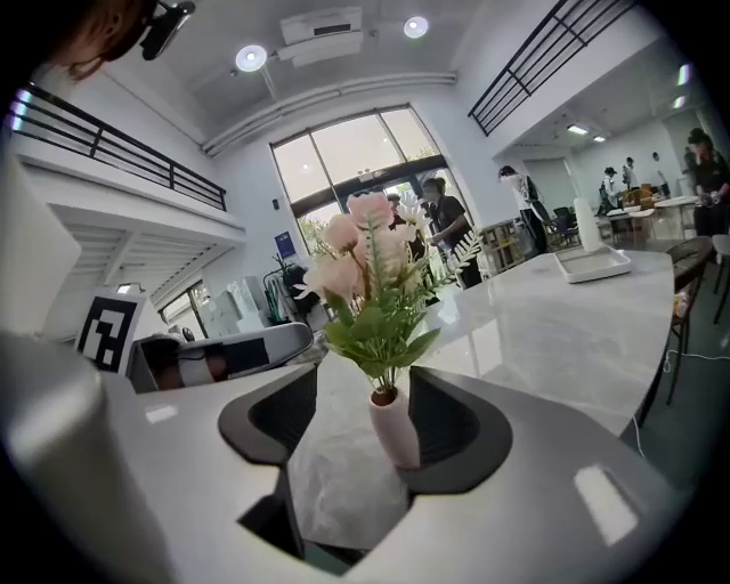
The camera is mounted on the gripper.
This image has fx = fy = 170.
**Question:** Between the spot at 340,292 and the small pale pink vase at 394,429, how far is it?
**Answer:** About 0.14 m.

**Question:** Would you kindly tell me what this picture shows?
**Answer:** It shows a gripper's view of a pink vase holding artificial-looking flowers on a shiny table, with people in a large, bright indoor space behind it.

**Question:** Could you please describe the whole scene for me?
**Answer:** A wide, round-edged view shows a gripper with dark finger pads around a small pink vase of pale pink flowers and green leaves, standing on a glossy light-coloured table. Behind it is a bright, high-ceilinged room with tall windows, black railings on the upper level and a black-and-white square marker on the left. Several people are in the background, some near the windows and others around tables on the right.

**Question:** How far off is the small pale pink vase at 394,429 from whoever took this picture?
**Answer:** About 0.14 m.

